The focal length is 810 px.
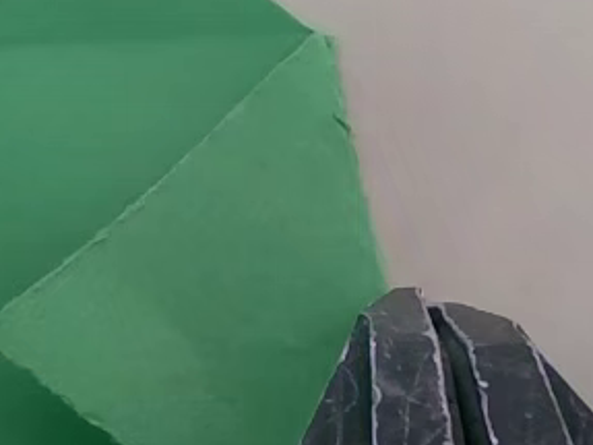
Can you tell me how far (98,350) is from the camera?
0.099 meters

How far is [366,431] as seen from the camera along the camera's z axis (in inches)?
2.64

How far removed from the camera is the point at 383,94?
132mm

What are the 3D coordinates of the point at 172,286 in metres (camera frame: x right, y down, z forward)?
(-0.016, 0.008, 0.106)

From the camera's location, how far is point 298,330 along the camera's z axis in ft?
0.341

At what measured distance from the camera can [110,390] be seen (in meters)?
0.097

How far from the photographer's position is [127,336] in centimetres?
10.1

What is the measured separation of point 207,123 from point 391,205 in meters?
0.031

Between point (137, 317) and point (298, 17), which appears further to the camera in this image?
point (298, 17)

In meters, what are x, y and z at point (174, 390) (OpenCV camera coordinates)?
(-0.014, 0.020, 0.098)

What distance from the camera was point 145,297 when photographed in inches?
4.13

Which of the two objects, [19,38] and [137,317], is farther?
[19,38]

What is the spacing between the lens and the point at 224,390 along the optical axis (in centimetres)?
9.8

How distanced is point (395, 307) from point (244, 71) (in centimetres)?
6.3

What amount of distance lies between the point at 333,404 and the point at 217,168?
0.179ft

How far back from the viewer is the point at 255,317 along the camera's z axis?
105 mm

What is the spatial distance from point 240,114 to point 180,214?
0.022 meters

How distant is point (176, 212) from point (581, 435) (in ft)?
0.214

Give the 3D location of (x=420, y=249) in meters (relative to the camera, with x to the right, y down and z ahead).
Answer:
(0.018, 0.004, 0.115)

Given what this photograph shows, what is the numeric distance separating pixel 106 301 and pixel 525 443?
58 mm
